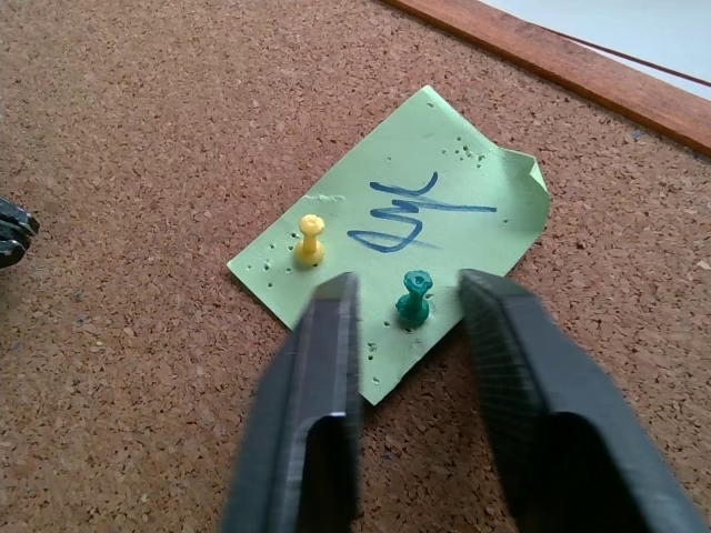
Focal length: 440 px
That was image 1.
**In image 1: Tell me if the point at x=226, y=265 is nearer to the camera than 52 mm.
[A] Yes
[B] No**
[B] No

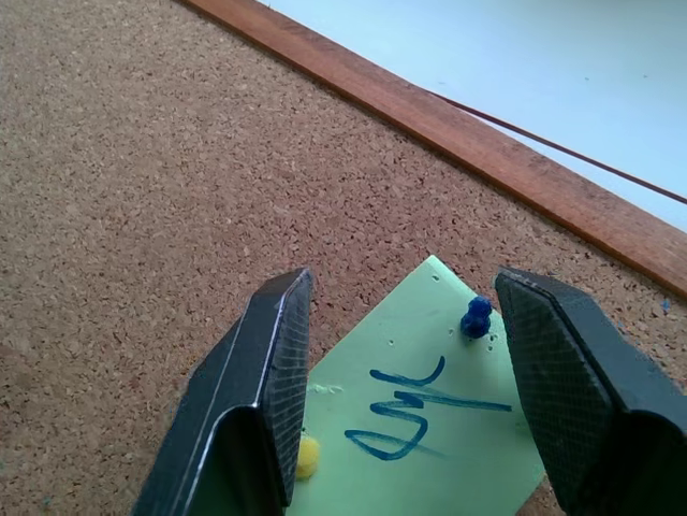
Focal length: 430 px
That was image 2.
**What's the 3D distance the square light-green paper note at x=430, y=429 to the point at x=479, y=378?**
17 mm.

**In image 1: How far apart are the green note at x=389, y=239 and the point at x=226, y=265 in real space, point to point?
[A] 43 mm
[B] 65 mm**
[A] 43 mm

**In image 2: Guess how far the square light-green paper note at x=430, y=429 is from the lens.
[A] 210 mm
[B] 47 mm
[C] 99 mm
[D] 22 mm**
[C] 99 mm

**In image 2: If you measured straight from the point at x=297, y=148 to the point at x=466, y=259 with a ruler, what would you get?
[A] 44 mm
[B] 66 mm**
[B] 66 mm

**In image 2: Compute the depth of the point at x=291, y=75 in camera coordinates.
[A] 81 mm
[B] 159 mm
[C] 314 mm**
[B] 159 mm

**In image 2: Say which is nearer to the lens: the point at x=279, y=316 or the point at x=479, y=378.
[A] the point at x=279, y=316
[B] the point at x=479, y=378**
[A] the point at x=279, y=316

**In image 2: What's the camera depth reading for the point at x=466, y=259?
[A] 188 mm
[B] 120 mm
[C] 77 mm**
[B] 120 mm

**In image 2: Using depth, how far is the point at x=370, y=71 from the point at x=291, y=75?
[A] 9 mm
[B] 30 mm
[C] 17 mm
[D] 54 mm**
[B] 30 mm

